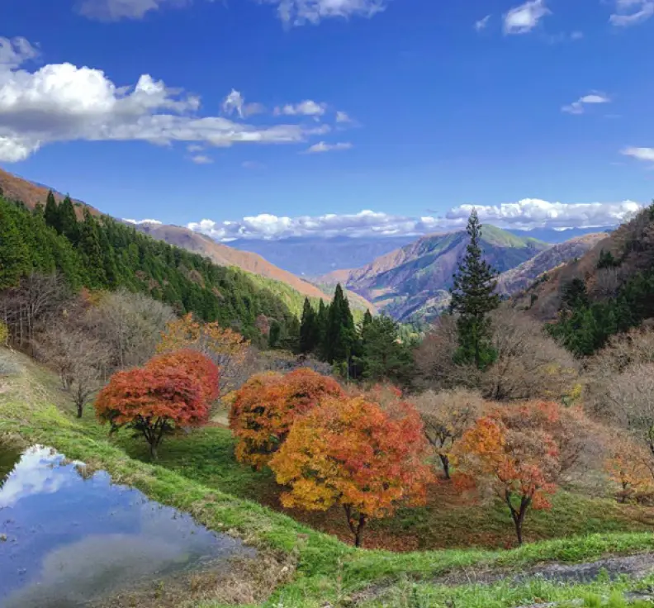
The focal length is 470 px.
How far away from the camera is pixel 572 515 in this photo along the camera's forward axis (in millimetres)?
25500

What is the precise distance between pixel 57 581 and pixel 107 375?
37540 mm

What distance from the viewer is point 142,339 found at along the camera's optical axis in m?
53.9

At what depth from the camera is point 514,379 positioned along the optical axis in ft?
143

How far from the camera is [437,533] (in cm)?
2406

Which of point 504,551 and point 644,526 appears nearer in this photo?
point 504,551

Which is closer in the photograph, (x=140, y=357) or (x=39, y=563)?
(x=39, y=563)

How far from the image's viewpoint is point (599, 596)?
8703mm

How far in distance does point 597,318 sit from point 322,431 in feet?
205

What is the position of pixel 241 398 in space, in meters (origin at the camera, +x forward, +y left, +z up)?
(30.80, 5.57, -6.16)

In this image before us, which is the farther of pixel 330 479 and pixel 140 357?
pixel 140 357

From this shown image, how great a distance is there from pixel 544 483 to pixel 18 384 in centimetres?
3817

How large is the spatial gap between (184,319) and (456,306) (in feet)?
119

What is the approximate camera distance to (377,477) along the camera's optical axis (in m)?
20.4

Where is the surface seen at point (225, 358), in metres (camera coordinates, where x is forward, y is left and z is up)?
(51.81, 11.09, -5.93)

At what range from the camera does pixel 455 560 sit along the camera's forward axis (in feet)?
48.0

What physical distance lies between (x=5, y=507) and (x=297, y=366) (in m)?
54.8

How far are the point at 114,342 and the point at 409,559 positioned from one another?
47004 mm

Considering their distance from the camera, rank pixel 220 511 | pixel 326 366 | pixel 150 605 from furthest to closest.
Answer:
1. pixel 326 366
2. pixel 220 511
3. pixel 150 605

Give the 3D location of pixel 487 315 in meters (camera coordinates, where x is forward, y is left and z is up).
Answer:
(58.38, -19.84, -1.38)

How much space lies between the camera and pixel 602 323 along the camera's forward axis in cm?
6425

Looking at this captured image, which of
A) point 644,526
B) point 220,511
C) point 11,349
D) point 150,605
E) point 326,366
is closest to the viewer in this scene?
point 150,605

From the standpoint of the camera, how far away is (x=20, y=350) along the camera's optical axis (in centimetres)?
5138
